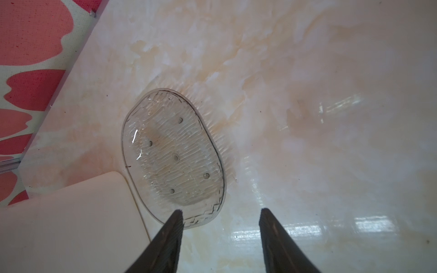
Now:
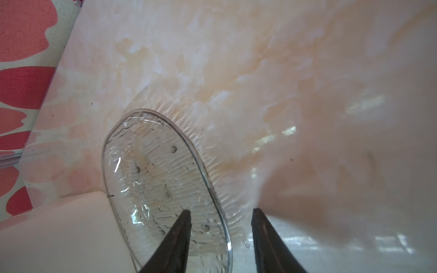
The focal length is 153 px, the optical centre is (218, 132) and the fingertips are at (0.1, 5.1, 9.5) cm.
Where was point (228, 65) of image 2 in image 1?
[217, 54]
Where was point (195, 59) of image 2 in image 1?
[194, 52]
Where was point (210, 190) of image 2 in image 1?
[213, 143]
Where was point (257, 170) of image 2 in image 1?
[240, 123]
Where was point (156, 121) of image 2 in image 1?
[167, 99]
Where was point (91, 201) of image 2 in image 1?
[105, 180]
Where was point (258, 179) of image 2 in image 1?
[241, 130]
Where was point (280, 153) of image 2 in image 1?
[253, 109]
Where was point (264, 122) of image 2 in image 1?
[242, 90]
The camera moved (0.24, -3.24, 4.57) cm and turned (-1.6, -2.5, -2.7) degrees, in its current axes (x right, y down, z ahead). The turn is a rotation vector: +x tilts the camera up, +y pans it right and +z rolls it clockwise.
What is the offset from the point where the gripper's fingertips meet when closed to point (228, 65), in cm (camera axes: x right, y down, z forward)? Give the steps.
Same point in image 1: (217, 54)
Lens distortion: small, but non-square pixels can throw off triangulation
Estimated depth ~ 9.4 cm
Right of the camera ~ 0.6 cm
Down from the camera ~ -3.8 cm
Offset = (right, down, depth) - fingertips = (0.6, -3.8, 9.4) - (0.1, 5.1, 9.5) = (0.5, -8.9, -0.1) cm
Is that point where the fingertips would close? no
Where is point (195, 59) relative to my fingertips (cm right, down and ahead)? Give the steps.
Same point in image 1: (194, 52)
Lens distortion: small, but non-square pixels can throw off triangulation
Estimated depth ~ 10.5 cm
Right of the camera ~ -1.6 cm
Down from the camera ~ -4.7 cm
Offset = (right, down, depth) - fingertips = (-1.6, -4.7, 10.5) - (0.1, 5.1, 9.5) = (-1.7, -9.8, 1.0) cm
Is that point where the fingertips would close? no
